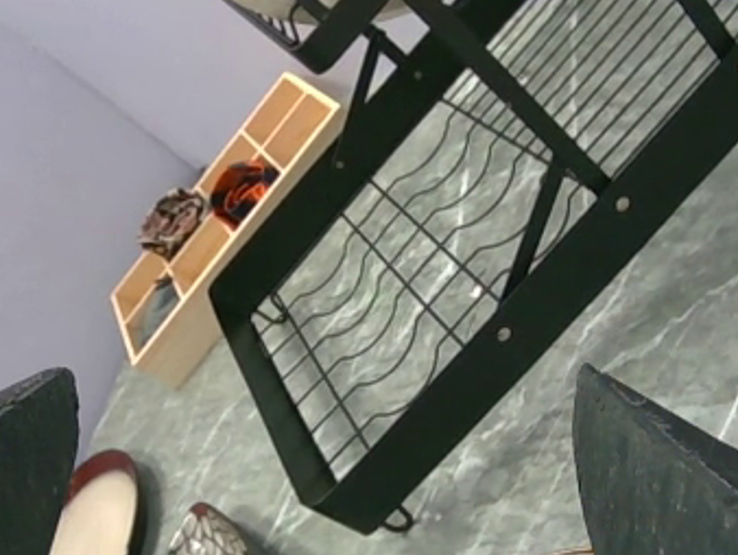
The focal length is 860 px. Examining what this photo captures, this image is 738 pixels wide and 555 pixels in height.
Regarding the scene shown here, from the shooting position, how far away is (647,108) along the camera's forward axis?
0.57 metres

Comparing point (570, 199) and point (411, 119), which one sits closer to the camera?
point (570, 199)

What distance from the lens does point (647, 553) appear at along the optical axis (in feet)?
0.36

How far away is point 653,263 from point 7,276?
70.6 centimetres

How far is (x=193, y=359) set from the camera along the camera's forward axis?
0.82 meters

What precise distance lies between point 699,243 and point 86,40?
74.8cm

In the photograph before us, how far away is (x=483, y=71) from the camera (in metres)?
0.39

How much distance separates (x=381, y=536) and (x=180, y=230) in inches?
16.81

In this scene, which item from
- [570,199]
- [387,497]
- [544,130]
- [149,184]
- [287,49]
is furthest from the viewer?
[149,184]

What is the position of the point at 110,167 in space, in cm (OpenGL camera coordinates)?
(-31.6, 13.5, -104.2)

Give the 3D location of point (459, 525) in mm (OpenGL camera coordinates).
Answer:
(53, -144, -500)

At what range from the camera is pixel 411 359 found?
1.990 ft

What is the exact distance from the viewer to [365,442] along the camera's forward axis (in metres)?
0.56

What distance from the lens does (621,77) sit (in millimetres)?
606

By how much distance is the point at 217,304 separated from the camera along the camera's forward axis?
27.73 inches

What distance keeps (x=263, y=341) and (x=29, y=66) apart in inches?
20.85

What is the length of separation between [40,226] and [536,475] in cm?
69.1

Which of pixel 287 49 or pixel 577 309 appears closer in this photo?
pixel 287 49

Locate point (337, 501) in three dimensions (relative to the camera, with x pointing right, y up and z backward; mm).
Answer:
(-18, -127, -487)

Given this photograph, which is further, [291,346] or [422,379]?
[291,346]

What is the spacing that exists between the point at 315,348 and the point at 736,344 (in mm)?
314

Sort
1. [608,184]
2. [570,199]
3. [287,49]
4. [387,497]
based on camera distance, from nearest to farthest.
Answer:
1. [287,49]
2. [608,184]
3. [387,497]
4. [570,199]

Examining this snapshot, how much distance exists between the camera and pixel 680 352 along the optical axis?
1.503 ft
